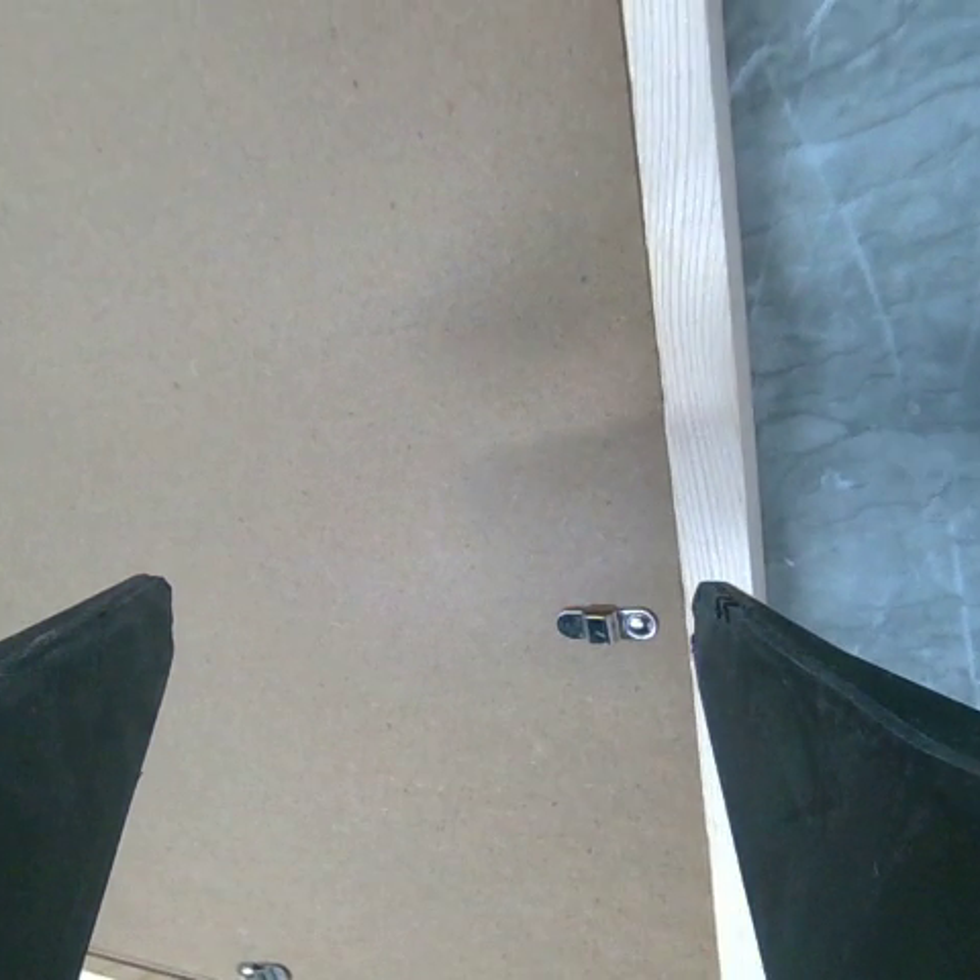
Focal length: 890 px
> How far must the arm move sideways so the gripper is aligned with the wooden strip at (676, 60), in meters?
It comes to 0.047 m right.
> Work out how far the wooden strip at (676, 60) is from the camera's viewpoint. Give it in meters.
I'd say 0.169 m.
